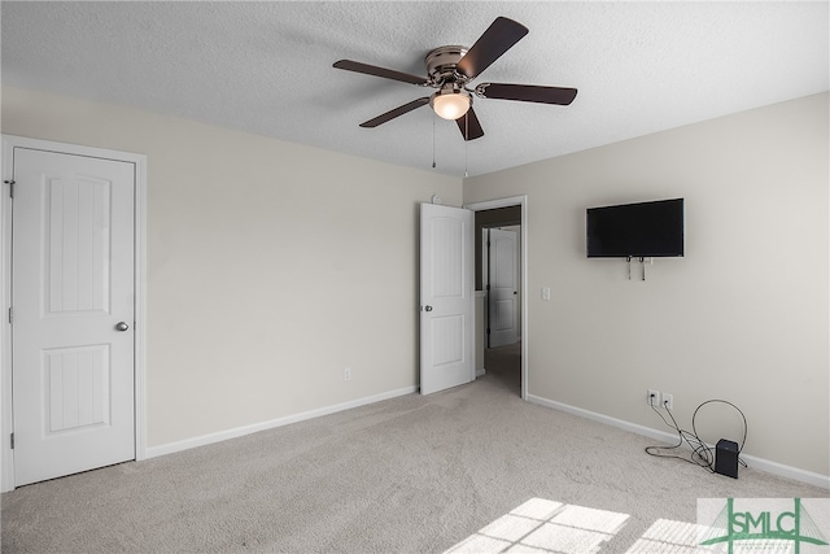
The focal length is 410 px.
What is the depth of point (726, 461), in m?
2.59
